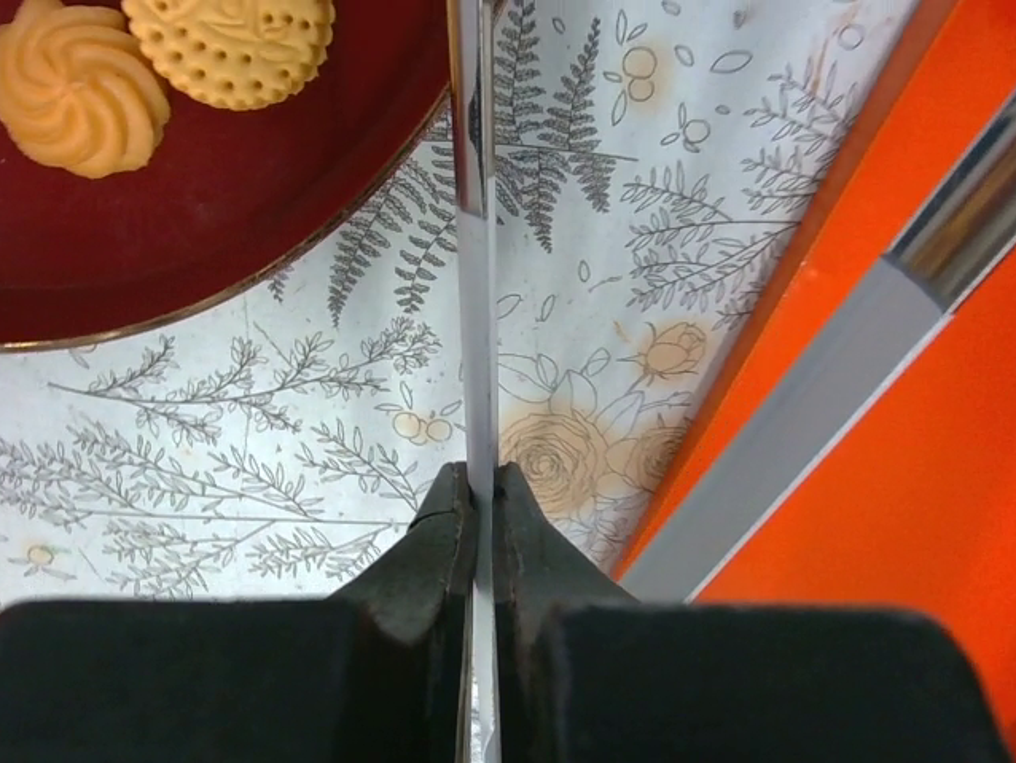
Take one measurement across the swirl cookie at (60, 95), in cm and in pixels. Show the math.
Real span ≈ 3.8 cm
Edge pixels: (5, 126), (139, 52)
Apparent span = √((139 - 5)² + (126 - 52)²) = 153 px
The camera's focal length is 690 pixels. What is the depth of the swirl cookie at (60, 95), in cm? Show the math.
Depth = focal length · real span / apparent span = 690 · 3.8 / 153 = 17.1 cm
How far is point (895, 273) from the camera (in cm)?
10.6
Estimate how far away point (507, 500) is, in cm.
11.6
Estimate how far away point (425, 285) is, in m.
0.205
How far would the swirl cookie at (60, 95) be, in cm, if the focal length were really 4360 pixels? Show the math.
Depth = focal length · real span / apparent span = 4360 · 3.8 / 153 = 108.3 cm
